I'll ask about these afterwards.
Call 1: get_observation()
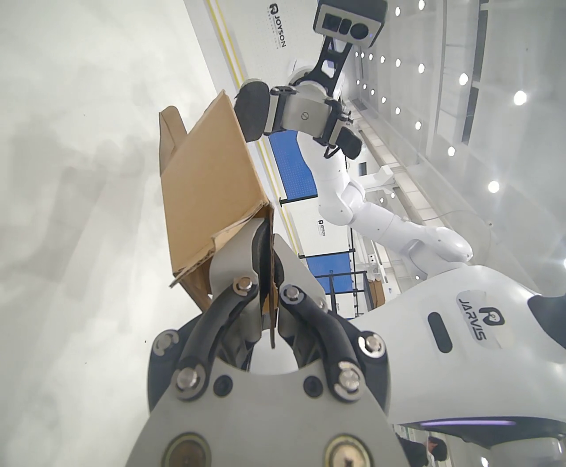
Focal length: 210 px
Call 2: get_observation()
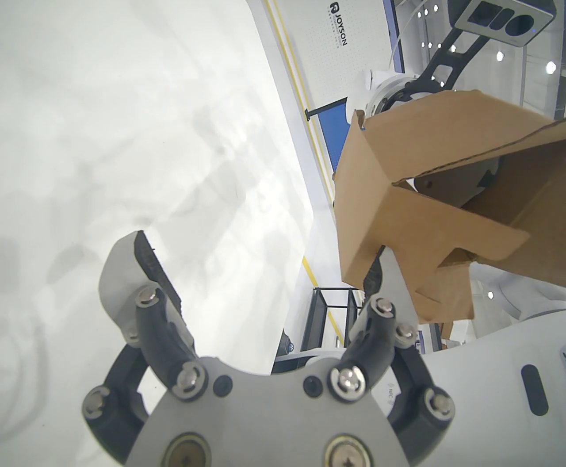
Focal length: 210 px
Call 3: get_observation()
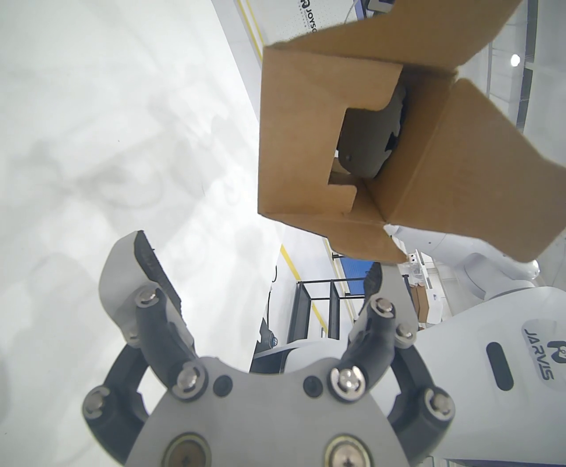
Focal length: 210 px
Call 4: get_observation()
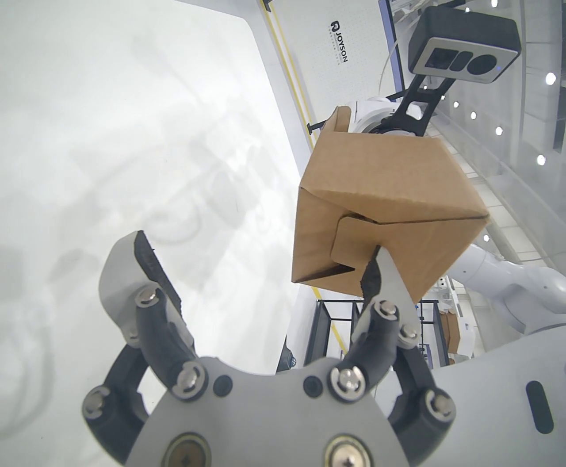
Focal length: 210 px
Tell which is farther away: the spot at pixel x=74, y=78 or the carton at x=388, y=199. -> The spot at pixel x=74, y=78.
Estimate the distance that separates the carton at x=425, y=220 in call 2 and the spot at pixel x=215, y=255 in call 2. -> 24.7 cm.
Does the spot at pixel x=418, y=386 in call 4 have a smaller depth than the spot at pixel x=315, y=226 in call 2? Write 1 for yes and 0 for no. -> 1
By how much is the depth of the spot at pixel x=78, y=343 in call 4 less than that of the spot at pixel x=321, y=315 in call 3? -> 271.2 cm.
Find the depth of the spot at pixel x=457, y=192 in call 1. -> 421.3 cm.
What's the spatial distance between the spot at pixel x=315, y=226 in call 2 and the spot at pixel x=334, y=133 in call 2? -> 133.6 cm.
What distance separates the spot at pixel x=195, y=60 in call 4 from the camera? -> 30.2 cm.
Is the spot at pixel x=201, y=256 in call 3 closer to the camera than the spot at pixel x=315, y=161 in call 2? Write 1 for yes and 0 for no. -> 1
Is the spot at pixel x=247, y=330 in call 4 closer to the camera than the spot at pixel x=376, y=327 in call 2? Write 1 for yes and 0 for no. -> 0
